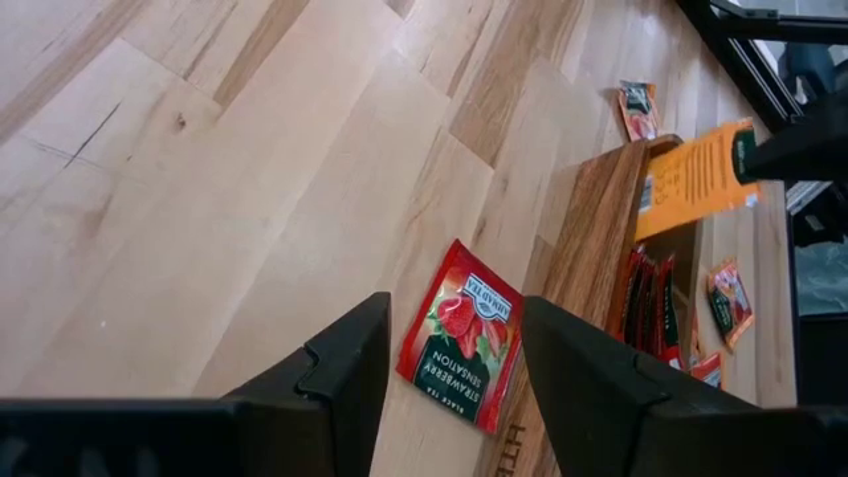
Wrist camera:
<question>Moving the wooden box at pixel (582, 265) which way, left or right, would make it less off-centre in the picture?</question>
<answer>left</answer>
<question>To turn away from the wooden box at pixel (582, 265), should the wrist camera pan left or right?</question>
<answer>left</answer>
